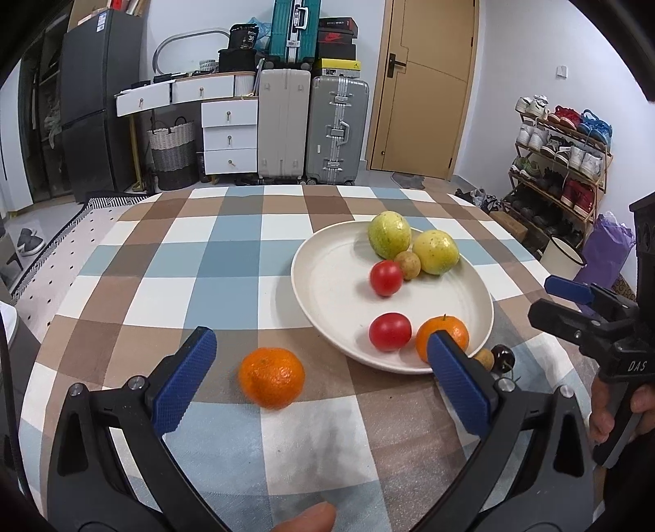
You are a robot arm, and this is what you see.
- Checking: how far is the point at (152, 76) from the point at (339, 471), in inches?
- Looks like 100.9 inches.
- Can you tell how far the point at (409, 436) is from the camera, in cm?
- 15.5 centimeters.
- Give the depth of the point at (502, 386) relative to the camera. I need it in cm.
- The camera is 5.8 centimeters from the point at (502, 386).
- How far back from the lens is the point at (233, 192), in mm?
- 473 millimeters, roughly.
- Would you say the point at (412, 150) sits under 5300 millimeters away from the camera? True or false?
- true
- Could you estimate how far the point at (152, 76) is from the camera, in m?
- Its depth is about 1.376 meters.
